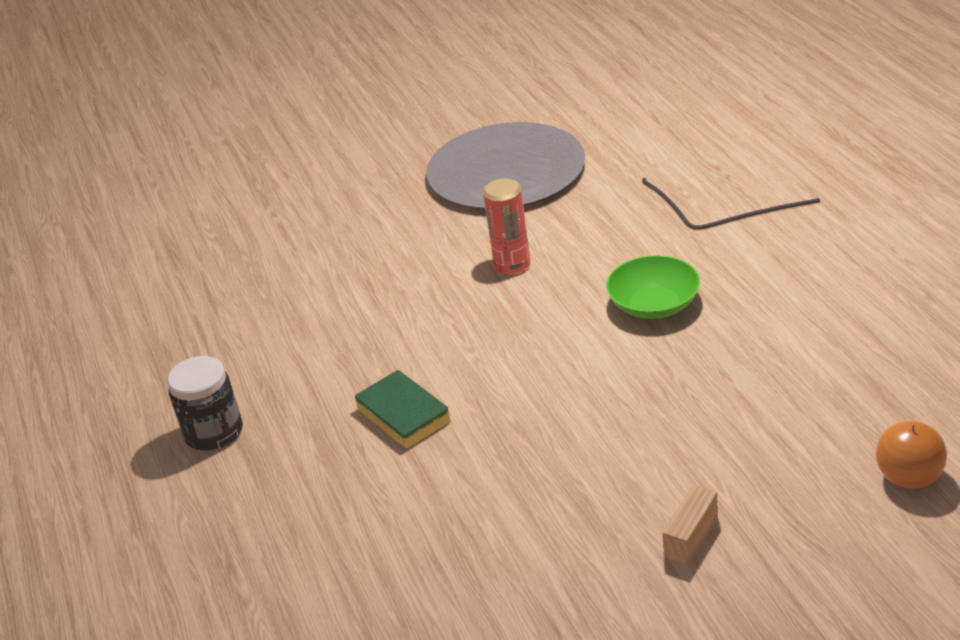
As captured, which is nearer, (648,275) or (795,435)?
(795,435)

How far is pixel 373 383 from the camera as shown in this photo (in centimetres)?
187.5

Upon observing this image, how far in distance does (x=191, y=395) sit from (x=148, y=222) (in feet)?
1.950

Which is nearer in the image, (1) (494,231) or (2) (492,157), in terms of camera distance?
(1) (494,231)

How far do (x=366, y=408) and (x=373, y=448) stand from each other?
6.0 centimetres

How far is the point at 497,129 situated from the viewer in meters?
2.325

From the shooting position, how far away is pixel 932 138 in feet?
7.111

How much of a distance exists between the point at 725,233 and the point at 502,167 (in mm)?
397

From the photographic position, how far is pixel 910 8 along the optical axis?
2.504 meters

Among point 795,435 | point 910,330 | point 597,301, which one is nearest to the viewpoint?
point 795,435

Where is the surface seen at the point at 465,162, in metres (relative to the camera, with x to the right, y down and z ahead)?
(-0.023, -0.251, 2.275)

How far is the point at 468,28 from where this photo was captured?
266.1 cm

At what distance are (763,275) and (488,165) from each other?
0.519m

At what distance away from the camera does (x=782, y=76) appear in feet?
7.785

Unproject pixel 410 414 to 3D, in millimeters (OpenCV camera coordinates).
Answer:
(-87, 118, 1779)

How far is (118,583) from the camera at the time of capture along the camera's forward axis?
1.647 meters

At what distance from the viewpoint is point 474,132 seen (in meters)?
2.323
